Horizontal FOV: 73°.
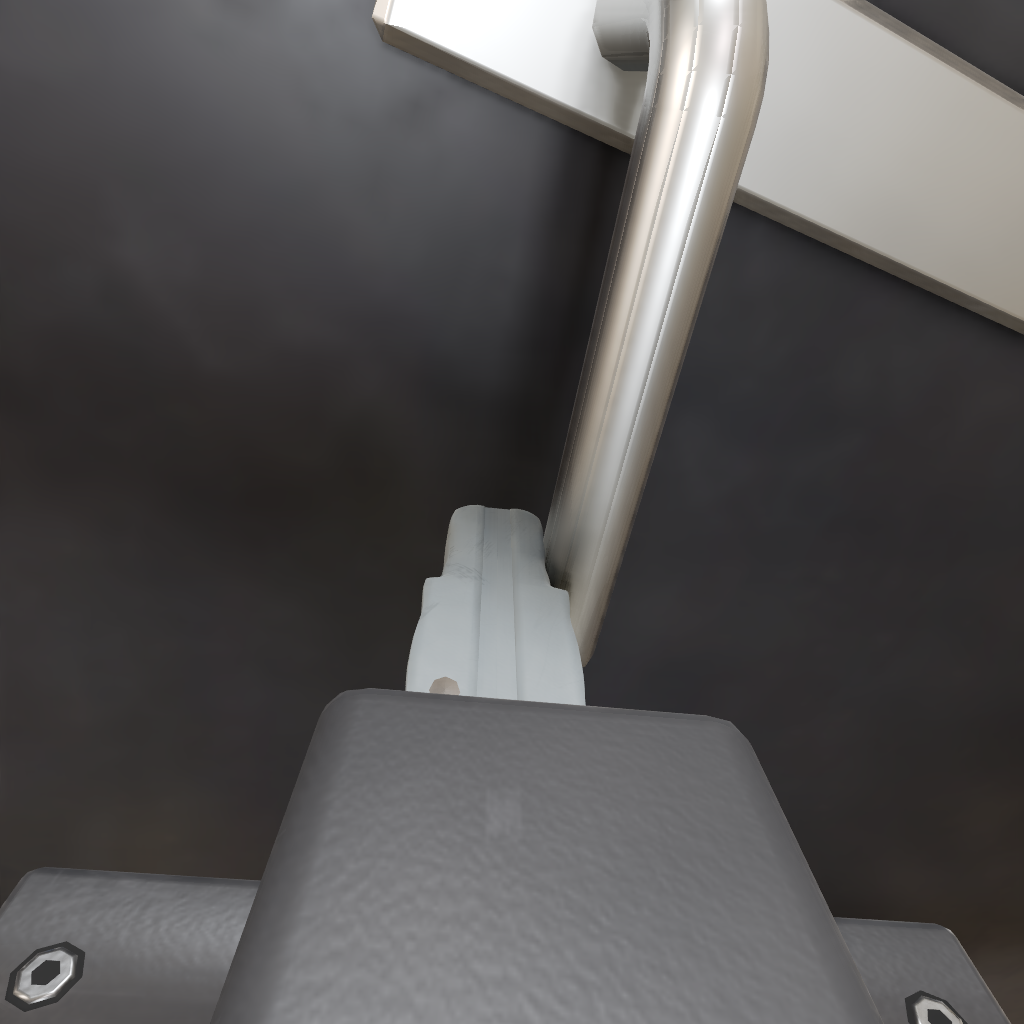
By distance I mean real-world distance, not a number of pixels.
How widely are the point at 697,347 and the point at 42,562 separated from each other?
19.8 centimetres

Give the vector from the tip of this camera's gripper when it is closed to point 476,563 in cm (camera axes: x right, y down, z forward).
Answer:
(-0.3, 0.4, -3.2)

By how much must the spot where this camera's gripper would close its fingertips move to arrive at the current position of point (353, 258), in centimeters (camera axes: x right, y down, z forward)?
(-3.4, -6.8, -0.3)

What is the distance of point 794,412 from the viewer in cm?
20.5

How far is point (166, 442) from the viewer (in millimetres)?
184

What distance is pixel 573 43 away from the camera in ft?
0.467

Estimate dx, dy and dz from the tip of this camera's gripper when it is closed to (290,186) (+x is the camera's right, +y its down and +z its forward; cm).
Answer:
(-4.6, -8.0, -1.3)

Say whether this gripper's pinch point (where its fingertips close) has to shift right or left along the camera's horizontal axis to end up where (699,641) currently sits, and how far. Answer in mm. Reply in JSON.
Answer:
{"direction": "right", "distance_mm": 74}

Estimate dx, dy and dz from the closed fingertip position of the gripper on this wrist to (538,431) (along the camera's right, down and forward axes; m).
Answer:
(0.012, -0.030, 0.029)

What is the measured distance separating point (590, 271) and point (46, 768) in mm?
252

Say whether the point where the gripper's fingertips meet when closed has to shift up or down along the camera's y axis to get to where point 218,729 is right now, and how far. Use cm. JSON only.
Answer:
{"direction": "down", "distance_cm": 7.2}

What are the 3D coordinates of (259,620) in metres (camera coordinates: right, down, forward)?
(-0.082, 0.035, 0.221)

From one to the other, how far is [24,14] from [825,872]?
44.9cm

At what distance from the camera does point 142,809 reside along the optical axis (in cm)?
26.4

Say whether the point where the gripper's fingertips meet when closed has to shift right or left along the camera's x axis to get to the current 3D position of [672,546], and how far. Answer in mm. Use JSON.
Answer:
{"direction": "right", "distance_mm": 58}

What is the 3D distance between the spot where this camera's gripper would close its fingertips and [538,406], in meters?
0.045

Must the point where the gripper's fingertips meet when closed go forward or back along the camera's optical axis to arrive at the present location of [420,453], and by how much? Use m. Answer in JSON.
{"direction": "forward", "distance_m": 0.028}

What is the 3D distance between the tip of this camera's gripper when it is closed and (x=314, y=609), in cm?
8.4

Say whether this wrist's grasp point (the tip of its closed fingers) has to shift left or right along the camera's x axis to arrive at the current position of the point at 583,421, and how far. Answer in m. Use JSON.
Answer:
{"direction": "right", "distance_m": 0.018}

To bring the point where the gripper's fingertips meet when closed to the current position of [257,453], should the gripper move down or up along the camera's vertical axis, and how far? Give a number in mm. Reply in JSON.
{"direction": "up", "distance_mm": 23}
